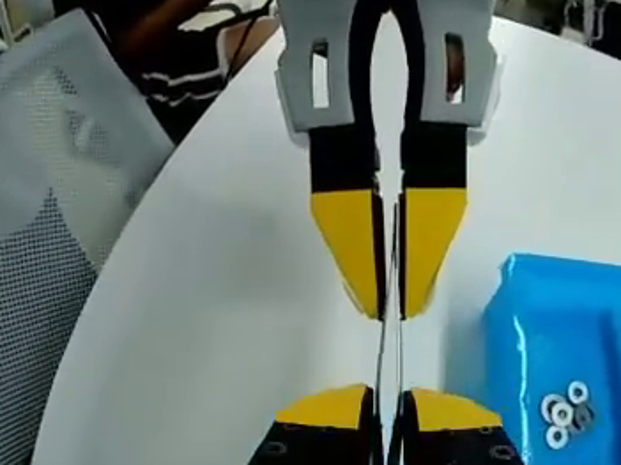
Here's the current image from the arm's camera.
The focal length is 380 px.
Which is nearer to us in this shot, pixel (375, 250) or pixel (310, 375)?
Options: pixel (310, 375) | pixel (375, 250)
pixel (375, 250)

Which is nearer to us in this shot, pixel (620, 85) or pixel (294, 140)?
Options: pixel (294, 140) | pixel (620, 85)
pixel (294, 140)

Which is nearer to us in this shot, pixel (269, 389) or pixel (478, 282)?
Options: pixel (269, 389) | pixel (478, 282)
pixel (269, 389)

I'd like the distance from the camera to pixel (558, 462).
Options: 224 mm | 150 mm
150 mm

